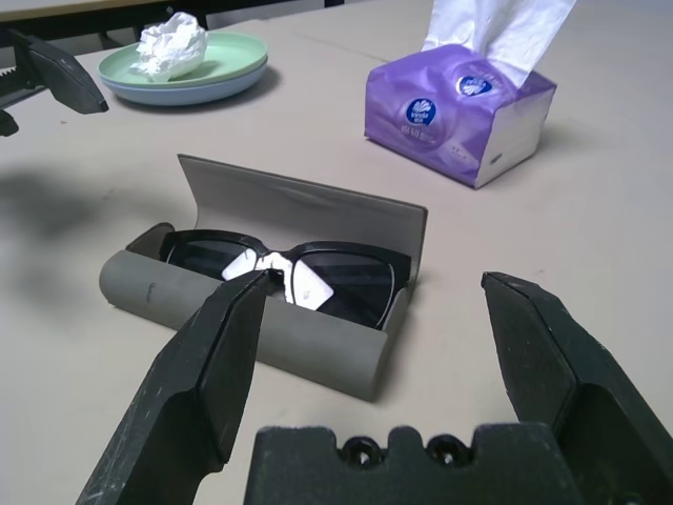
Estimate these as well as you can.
What's the front-to-back distance from the point at (311,395) to the point at (561,211), relative to the camera? No need to be exact. Reply in plain English.
Approximately 11 centimeters.
What's the extra depth of the point at (567,39) beyond the point at (177,195)? No need to be exact. Reply in plain English.
Roughly 34 centimeters.
How far is the point at (561,211) located from the point at (470,93)? No need to be exact. Reply in plain English.
Around 11 centimeters.
What distance separates the point at (470,93) from the camera? No need to be exact. Reply in plain English.
That's 29 centimeters.
What distance is the point at (513,79) from the camera at? No need to be exact. Reply in plain English.
The depth is 30 centimeters.
Check whether the distance from the camera to the point at (323,341) is below 11 centimeters. True or false?
False
Could you tell me how far apart the point at (311,395) and the point at (513,79) really are? No need to be exact. Reply in plain English.
Roughly 26 centimeters in a straight line.
